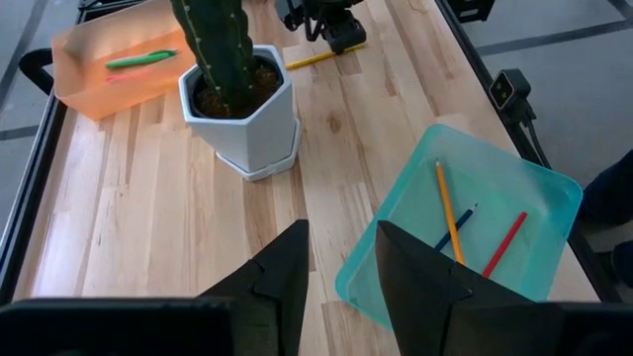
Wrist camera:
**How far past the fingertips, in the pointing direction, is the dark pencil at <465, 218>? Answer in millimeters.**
It's 284 millimeters.

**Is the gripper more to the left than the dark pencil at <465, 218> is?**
Yes.

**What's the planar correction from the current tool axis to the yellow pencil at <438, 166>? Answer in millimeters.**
You'd move 161 millimeters right and 83 millimeters down.

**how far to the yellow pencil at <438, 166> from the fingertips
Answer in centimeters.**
About 38.9 centimeters straight-line.

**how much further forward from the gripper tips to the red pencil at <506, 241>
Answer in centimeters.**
It's 25.6 centimeters.

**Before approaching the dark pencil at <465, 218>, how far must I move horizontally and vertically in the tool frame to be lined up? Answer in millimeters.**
The gripper should go 182 millimeters right and 135 millimeters down.

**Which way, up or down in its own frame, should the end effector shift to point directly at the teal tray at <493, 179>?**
In the tool frame, the vertical direction toward the teal tray at <493, 179> is down.

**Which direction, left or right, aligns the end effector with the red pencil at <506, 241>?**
Should be right.

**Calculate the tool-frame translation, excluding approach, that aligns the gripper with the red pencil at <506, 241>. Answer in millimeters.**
The alignment correction needed for the red pencil at <506, 241> in the gripper's own frame is 227 millimeters right and 155 millimeters down.

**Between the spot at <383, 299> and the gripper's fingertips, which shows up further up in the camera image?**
The gripper's fingertips are further up in the camera image.

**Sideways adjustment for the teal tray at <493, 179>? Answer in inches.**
9.0 inches right, roughly.

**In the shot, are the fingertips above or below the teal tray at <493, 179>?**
The fingertips appear below the teal tray at <493, 179> in the shot.

